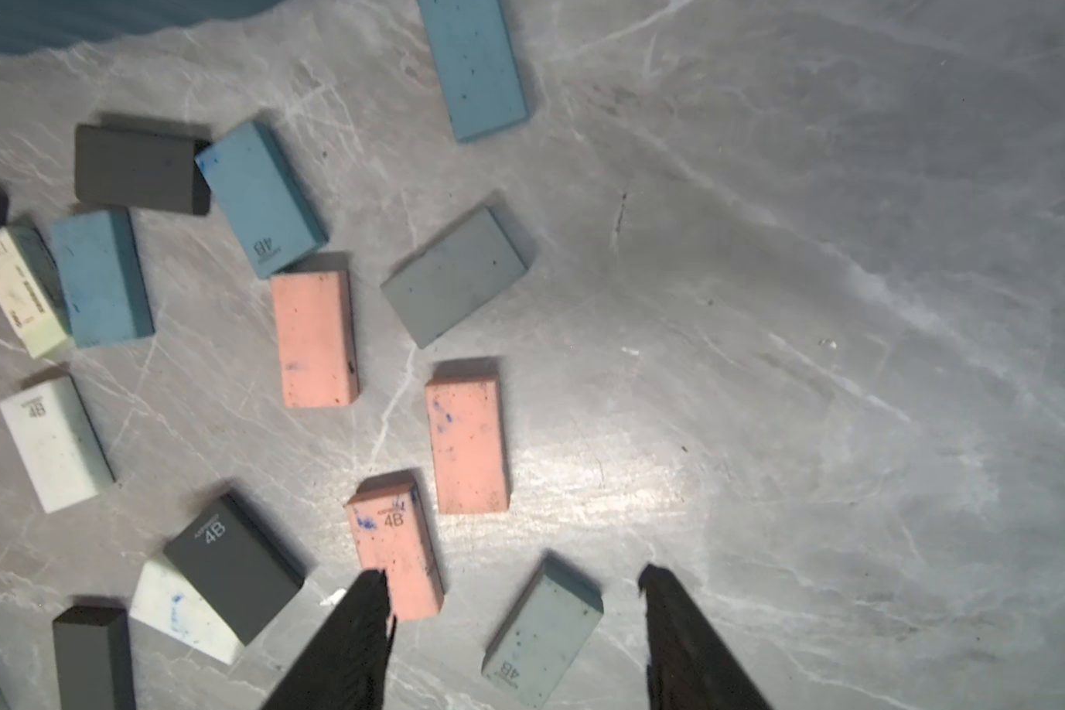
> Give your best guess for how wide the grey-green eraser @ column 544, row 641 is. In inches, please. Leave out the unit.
1.1
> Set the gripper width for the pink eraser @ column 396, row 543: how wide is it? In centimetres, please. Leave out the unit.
2.7
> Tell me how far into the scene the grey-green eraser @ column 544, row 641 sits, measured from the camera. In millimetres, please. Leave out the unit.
186
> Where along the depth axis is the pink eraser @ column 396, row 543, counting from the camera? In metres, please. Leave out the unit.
0.186
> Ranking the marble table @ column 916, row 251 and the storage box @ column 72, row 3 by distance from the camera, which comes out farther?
marble table
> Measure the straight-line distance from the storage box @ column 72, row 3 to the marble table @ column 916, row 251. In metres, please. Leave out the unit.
0.255
